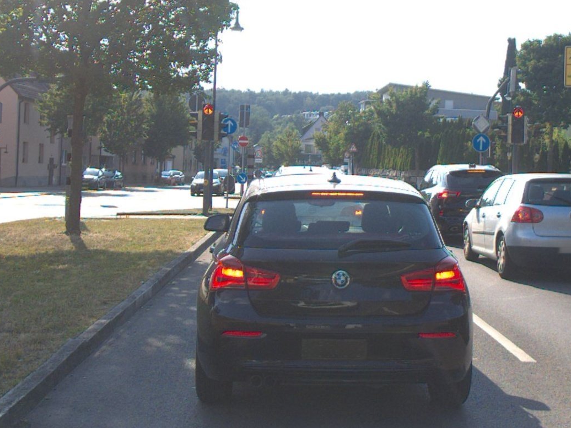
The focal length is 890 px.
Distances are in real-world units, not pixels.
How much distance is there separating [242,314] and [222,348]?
0.75 ft

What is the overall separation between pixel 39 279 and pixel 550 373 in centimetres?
662

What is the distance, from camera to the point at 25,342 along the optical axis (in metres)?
7.06

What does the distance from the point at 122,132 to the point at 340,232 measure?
72473mm

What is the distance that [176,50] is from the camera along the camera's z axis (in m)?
15.9

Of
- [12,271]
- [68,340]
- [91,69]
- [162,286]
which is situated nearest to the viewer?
[68,340]

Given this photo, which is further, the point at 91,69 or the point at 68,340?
the point at 91,69

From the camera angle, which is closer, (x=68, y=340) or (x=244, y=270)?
(x=244, y=270)

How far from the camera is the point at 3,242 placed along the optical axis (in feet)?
54.5

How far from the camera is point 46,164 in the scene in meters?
67.4

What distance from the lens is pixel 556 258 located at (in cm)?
1220

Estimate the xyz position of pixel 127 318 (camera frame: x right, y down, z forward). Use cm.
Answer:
(-153, 96, 869)

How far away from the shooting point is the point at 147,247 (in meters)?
15.4

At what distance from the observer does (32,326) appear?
7.77 metres

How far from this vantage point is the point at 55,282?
10.7 meters

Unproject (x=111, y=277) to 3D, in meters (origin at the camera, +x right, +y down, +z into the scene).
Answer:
(-2.17, 0.76, 11.22)

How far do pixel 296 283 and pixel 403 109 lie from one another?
5755 cm

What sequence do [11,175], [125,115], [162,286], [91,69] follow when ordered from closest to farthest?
[162,286] → [91,69] → [11,175] → [125,115]

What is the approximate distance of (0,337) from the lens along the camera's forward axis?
7.26 meters

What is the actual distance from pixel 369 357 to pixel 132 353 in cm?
290

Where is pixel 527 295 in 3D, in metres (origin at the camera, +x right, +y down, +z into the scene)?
(2.95, 0.95, 10.85)

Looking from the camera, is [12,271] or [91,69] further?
[91,69]

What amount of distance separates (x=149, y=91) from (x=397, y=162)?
52634 millimetres
